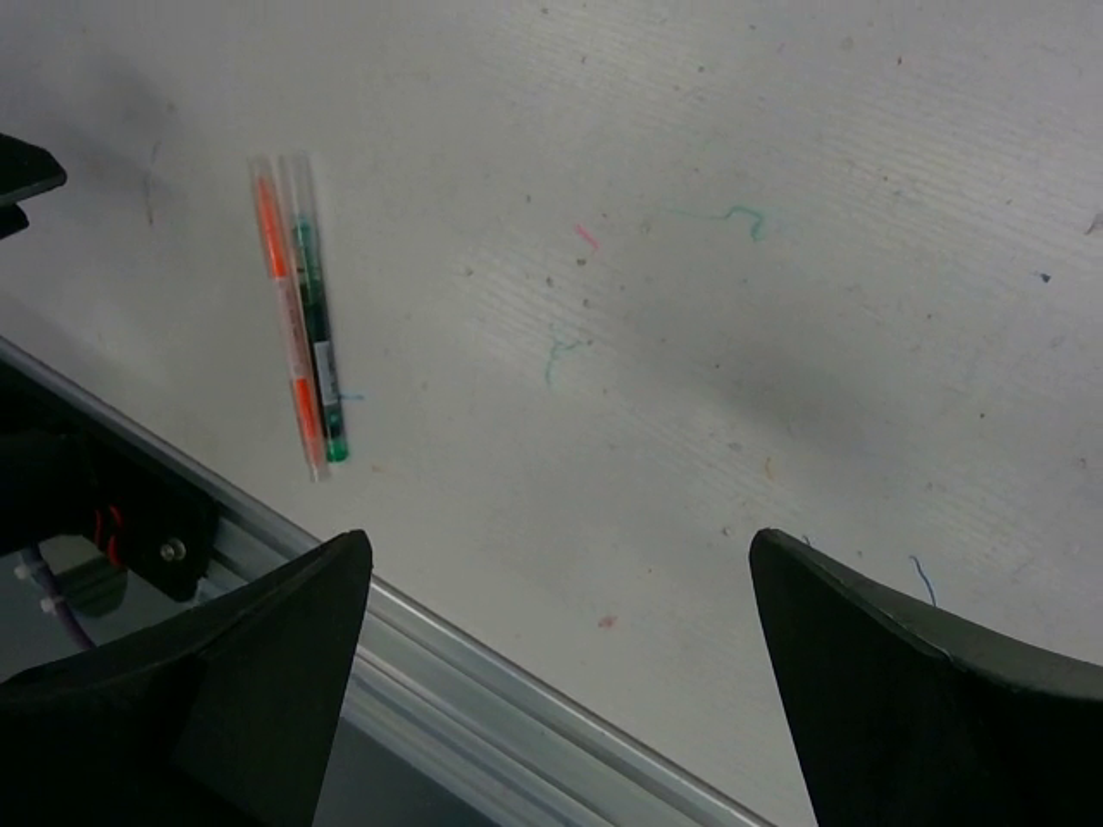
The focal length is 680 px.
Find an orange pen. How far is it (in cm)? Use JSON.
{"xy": [269, 216], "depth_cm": 31.5}
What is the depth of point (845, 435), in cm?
25.0
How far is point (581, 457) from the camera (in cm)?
29.0
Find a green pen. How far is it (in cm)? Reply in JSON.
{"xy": [297, 181], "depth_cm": 30.6}
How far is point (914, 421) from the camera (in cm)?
24.1
